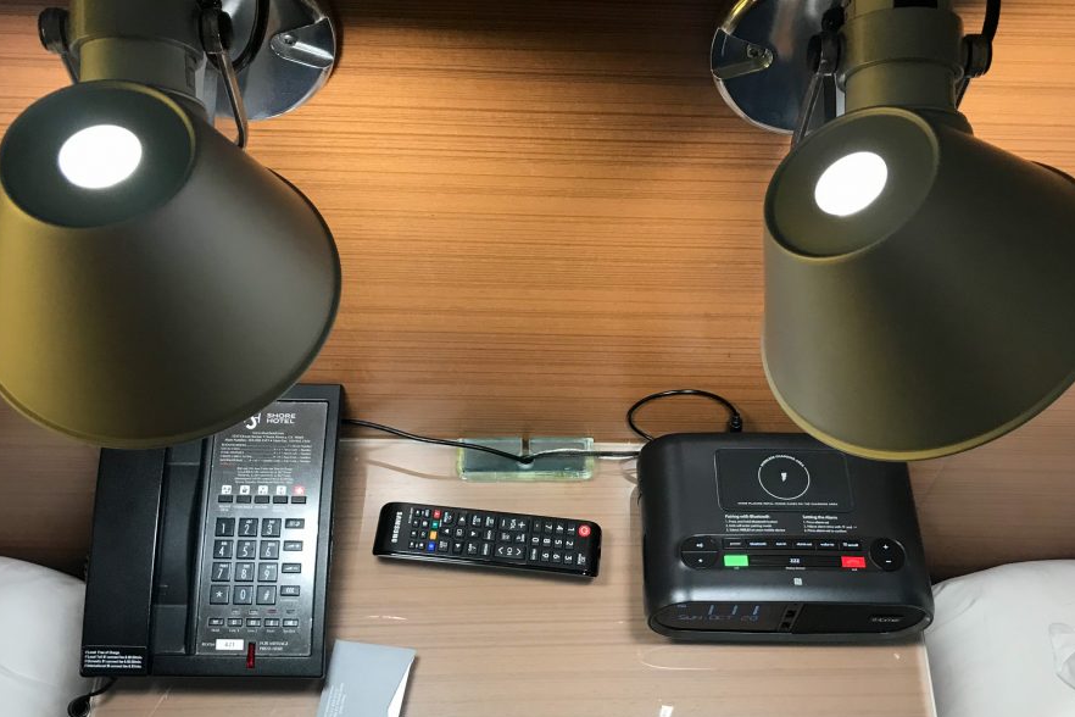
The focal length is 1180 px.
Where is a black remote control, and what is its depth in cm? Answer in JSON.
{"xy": [490, 539], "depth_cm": 96.4}
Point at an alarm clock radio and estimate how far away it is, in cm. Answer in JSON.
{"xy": [778, 543], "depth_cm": 90.3}
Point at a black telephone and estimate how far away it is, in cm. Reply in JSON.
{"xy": [218, 549], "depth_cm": 90.4}
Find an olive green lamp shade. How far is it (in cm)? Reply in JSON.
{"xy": [145, 271], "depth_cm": 47.1}
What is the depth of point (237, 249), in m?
0.491
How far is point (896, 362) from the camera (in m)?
0.490
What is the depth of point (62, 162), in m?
0.477
